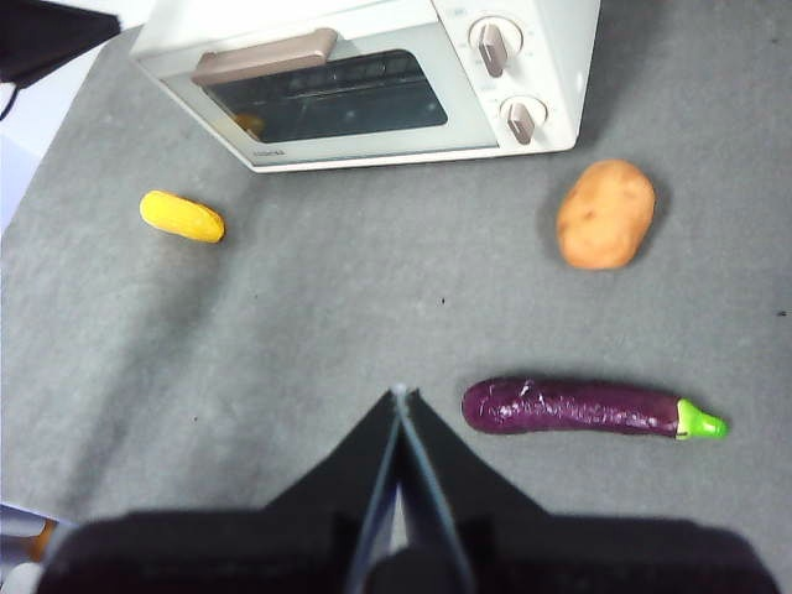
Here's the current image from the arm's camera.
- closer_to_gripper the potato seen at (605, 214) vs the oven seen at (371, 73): The potato.
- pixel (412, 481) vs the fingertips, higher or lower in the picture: Lower.
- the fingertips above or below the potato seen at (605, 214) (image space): Below.
